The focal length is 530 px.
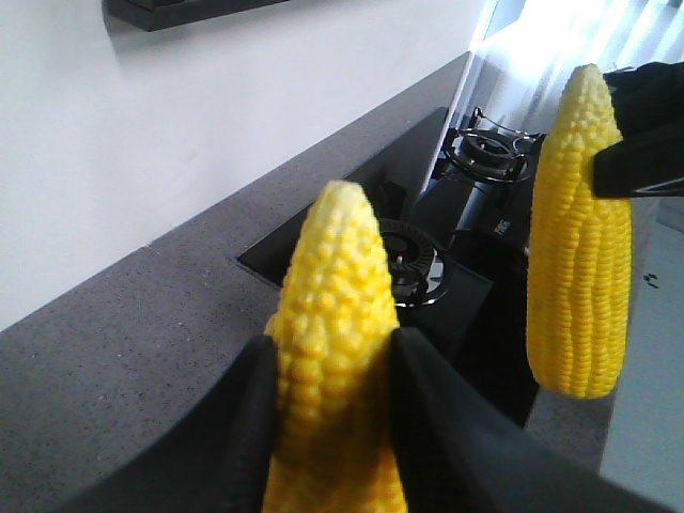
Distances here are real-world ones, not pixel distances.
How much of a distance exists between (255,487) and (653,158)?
252 millimetres

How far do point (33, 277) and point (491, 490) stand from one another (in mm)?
574

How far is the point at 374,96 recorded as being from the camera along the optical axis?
3.470ft

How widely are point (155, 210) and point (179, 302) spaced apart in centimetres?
12.9

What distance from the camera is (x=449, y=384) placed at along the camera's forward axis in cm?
9.1

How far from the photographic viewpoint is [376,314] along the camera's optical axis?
0.113 m

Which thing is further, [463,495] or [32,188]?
[32,188]

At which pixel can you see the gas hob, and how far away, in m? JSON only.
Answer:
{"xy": [428, 258], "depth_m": 0.693}

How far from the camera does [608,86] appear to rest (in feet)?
0.935

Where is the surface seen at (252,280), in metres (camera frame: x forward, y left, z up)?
(0.641, 0.097, -0.057)

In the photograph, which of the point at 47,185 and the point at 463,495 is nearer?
the point at 463,495

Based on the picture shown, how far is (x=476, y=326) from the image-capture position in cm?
64.4

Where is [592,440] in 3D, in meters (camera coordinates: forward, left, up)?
(0.528, -0.259, -0.207)

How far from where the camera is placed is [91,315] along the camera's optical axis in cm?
55.9

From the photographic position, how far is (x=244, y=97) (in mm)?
698

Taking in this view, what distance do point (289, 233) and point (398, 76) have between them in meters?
0.550

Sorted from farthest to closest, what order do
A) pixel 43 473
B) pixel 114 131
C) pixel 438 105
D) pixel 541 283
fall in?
pixel 438 105 > pixel 114 131 > pixel 43 473 > pixel 541 283

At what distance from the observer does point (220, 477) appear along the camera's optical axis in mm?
65
